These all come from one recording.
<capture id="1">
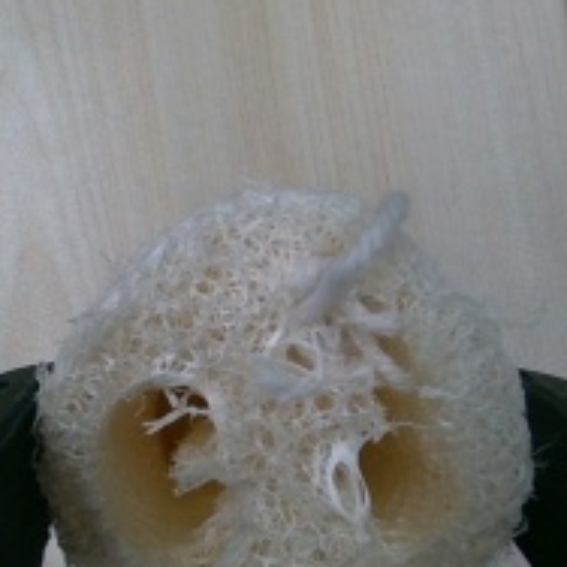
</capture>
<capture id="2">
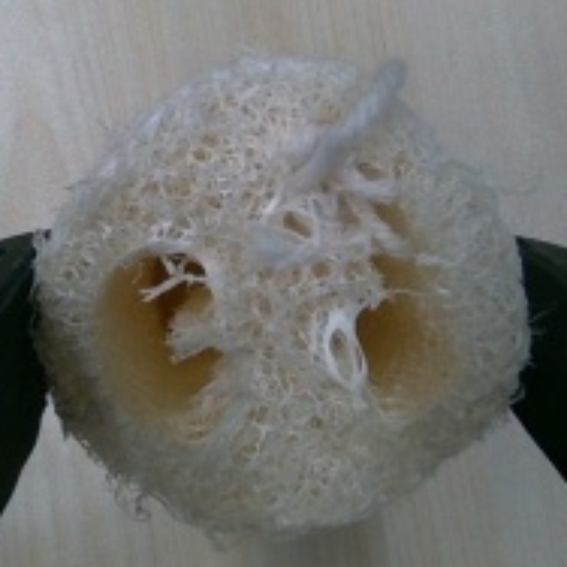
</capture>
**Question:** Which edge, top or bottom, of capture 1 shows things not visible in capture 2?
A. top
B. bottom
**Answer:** A. top

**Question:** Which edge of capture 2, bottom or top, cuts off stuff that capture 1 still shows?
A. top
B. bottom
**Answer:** A. top

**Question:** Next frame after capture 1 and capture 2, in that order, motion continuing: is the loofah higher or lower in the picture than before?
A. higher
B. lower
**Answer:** A. higher

